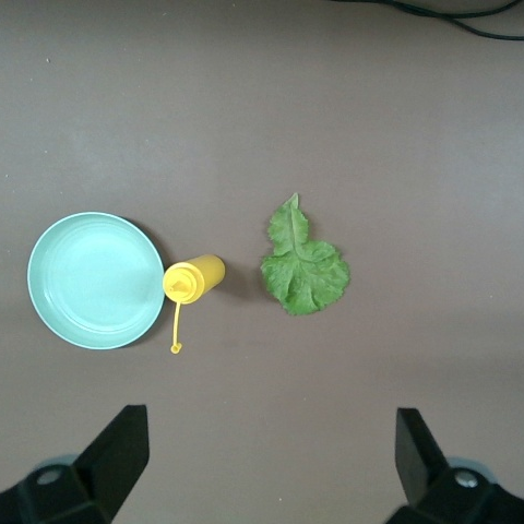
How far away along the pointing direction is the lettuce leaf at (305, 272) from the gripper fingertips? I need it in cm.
44.3
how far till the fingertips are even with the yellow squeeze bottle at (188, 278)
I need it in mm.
307
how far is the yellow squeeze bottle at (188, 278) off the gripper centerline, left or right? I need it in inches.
left 4.5
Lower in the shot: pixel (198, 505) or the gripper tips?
pixel (198, 505)
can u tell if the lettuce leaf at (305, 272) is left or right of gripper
right
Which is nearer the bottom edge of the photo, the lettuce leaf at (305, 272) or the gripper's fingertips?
the gripper's fingertips
